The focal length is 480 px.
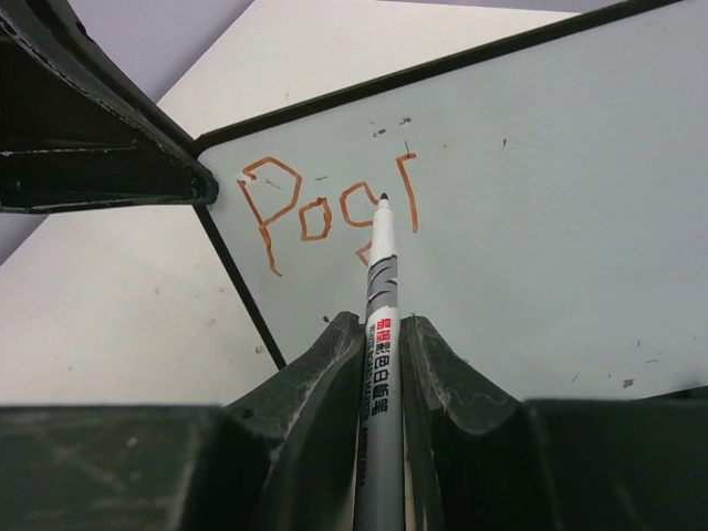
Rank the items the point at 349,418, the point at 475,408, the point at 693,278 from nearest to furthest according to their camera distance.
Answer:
the point at 475,408, the point at 349,418, the point at 693,278

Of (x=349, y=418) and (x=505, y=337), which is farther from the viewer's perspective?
(x=505, y=337)

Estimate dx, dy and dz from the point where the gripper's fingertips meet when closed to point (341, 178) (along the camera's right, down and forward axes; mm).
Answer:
(-14, -56, 61)

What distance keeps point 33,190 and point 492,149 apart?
0.606ft

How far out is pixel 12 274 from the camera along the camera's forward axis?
54.1 cm

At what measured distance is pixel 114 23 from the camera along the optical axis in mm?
603

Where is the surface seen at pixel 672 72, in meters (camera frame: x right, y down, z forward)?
(0.126, -0.076, 0.178)

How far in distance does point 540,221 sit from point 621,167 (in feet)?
0.132

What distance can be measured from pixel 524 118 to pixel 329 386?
0.153 m

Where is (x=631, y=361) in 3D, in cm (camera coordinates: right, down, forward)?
(14.8, 5.1, 24.4)

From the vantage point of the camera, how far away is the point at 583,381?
0.253 metres

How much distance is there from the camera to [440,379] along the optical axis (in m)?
0.088

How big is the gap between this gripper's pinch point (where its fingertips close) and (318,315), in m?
0.100

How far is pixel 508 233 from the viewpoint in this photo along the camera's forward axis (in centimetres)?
21.6

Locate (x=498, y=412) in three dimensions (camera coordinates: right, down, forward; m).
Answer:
(0.022, 0.022, 0.071)

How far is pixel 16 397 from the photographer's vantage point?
44.4 cm

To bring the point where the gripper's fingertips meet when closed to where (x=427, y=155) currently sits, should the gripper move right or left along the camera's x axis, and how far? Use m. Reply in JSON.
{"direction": "right", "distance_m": 0.023}

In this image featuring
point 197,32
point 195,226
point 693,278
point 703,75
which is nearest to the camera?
point 703,75

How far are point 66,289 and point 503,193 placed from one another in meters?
0.462

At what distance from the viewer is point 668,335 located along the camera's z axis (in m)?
0.235

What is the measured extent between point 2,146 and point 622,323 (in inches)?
11.00

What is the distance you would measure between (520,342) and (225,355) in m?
0.246

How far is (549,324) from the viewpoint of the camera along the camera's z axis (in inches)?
9.36

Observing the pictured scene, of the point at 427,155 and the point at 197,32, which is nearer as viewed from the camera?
the point at 427,155

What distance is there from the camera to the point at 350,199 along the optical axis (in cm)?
21.4

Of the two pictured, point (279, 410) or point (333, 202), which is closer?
point (279, 410)

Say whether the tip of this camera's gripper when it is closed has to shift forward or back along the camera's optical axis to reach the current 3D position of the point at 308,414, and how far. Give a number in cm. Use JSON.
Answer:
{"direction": "back", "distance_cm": 7.8}
